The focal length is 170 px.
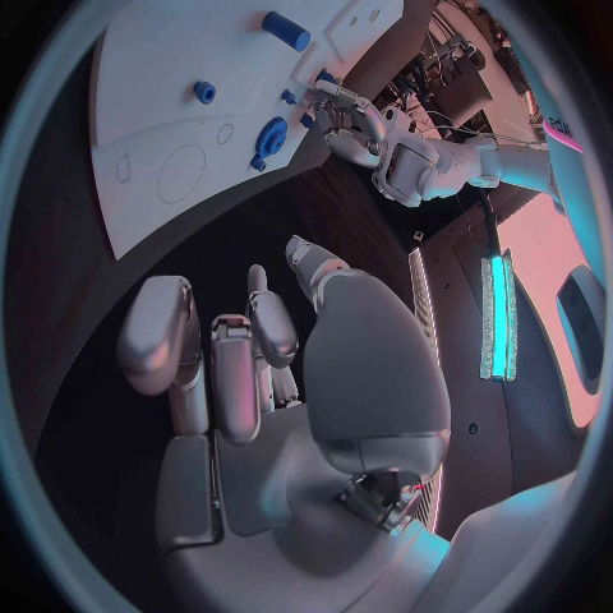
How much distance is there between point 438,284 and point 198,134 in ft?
7.74

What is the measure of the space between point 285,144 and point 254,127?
136 millimetres

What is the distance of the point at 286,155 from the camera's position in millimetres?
338

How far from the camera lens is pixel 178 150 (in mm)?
113

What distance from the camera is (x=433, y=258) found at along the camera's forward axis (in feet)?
6.44

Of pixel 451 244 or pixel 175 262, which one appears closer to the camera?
pixel 175 262

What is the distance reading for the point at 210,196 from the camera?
217 millimetres

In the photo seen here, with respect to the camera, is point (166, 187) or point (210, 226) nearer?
point (166, 187)

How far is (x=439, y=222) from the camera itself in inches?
79.14

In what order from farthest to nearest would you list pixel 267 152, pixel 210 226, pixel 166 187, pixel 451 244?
pixel 451 244
pixel 210 226
pixel 267 152
pixel 166 187

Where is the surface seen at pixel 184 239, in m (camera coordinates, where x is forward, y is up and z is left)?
(0.255, 0.096, 0.209)

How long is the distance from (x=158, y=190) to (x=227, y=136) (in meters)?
0.10

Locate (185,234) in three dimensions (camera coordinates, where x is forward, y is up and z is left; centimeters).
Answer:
(24.2, 9.8, 19.7)

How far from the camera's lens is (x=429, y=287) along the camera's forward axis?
1789mm

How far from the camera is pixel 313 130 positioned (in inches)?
13.87

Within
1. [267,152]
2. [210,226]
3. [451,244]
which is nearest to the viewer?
[267,152]

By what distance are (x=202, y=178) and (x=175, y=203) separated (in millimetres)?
43

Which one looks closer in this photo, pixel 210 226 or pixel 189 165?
pixel 189 165

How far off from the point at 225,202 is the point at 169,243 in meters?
0.13

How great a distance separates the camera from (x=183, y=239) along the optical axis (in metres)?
0.24

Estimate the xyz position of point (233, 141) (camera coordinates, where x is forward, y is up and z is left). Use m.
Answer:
(0.171, 0.170, 0.089)

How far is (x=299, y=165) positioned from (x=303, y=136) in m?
0.17

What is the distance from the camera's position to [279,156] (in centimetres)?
31.1
